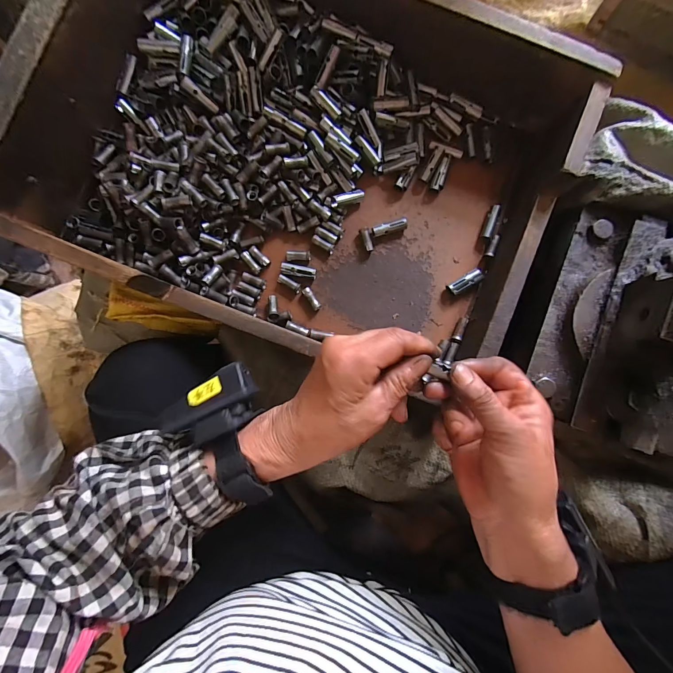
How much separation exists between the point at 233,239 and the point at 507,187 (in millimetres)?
305

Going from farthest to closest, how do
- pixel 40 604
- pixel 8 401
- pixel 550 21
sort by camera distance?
pixel 8 401
pixel 550 21
pixel 40 604

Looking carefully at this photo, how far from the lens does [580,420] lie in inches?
12.11

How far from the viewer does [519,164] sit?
1.226 feet

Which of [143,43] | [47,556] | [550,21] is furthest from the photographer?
[550,21]

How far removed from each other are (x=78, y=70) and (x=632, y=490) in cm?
65.3

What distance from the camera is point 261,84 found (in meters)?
0.333

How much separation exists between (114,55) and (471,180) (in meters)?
0.374

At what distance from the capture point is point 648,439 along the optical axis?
30.2 centimetres

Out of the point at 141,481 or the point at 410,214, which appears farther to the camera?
the point at 410,214

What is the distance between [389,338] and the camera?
22.2 centimetres

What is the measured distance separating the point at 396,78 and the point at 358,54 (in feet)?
0.152

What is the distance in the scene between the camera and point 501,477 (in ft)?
0.729

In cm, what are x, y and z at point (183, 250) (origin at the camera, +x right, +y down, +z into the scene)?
(-14.9, -8.3, 32.7)

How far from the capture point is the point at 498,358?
10.61 inches

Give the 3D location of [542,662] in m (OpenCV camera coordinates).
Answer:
(0.140, 0.221, 0.229)

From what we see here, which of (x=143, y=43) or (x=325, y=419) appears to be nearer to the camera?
(x=325, y=419)

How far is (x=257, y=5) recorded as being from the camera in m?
0.316

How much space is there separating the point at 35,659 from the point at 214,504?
0.112 m

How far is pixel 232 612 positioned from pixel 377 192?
15.80 inches

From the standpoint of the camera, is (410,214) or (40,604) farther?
(410,214)

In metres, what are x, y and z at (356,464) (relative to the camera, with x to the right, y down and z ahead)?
(0.021, 0.137, 0.361)

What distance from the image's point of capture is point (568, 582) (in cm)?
21.6
